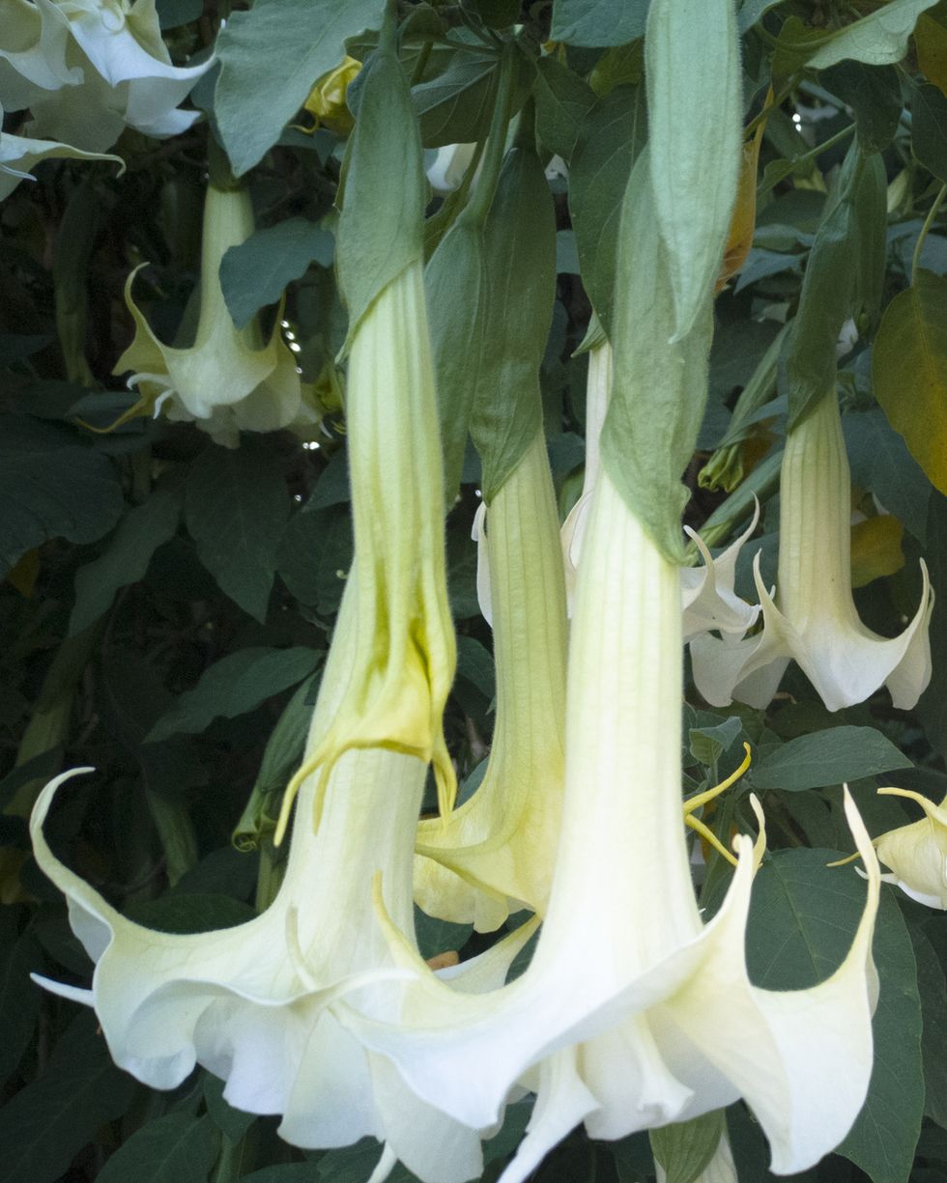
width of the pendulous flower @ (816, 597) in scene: 14.3cm
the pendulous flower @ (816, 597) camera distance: 86.9cm
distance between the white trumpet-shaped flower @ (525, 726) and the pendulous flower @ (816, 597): 26.7cm
